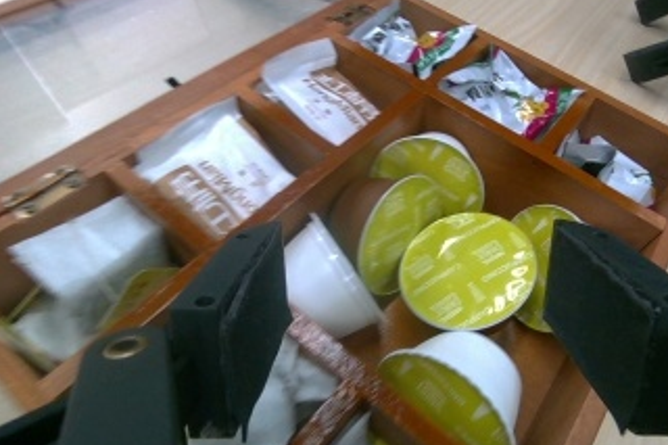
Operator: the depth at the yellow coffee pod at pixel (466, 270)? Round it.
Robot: 18 cm or so.
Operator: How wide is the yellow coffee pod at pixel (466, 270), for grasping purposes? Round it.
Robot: Close to 5 cm.
